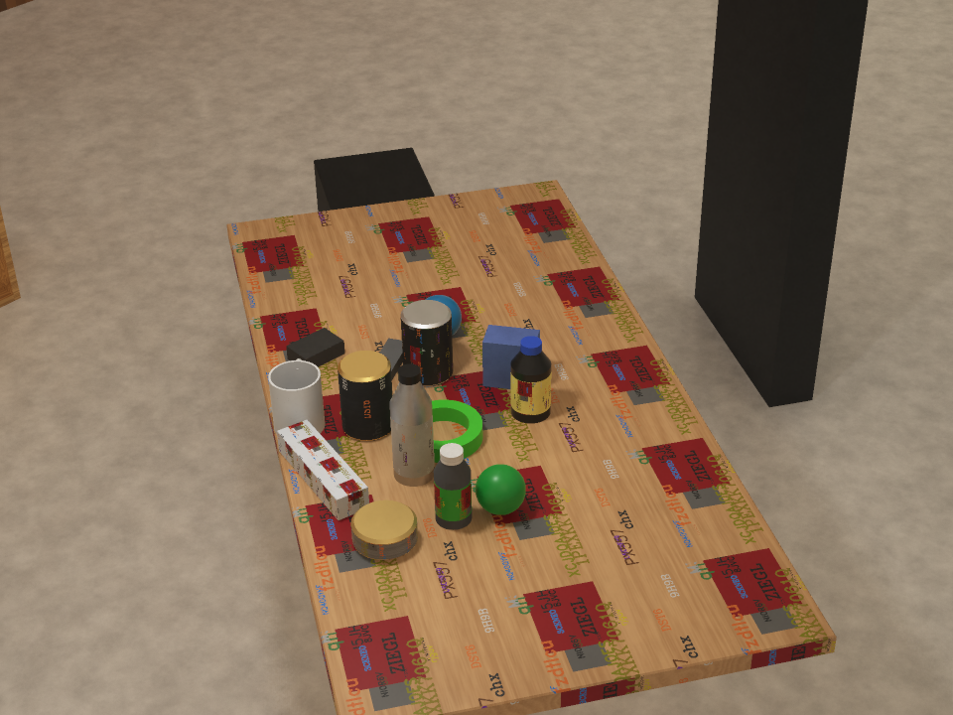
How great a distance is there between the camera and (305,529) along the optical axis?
1.99 metres

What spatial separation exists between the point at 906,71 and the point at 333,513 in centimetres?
340.2

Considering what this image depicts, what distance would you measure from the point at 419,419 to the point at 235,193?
7.814 ft

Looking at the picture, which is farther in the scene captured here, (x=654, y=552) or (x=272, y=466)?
(x=272, y=466)

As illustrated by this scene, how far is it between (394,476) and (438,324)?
24.5 cm

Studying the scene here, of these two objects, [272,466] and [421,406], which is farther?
[272,466]

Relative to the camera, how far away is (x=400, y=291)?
2462mm

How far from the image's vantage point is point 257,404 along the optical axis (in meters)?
3.44

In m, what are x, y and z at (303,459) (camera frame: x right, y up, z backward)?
(-0.234, -0.137, -2.054)

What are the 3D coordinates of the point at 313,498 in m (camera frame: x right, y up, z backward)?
(-0.219, -0.189, -2.045)

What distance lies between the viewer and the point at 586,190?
422.4cm

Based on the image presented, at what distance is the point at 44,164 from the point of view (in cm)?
439.8

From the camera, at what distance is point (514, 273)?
98.46 inches

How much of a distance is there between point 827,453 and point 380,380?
1479mm

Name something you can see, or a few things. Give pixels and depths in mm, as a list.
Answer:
- box (317,348): 2288 mm
- bottle (412,429): 2005 mm

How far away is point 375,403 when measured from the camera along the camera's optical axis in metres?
2.10

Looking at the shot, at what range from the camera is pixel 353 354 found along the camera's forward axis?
212.7 centimetres

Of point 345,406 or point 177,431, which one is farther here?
point 177,431
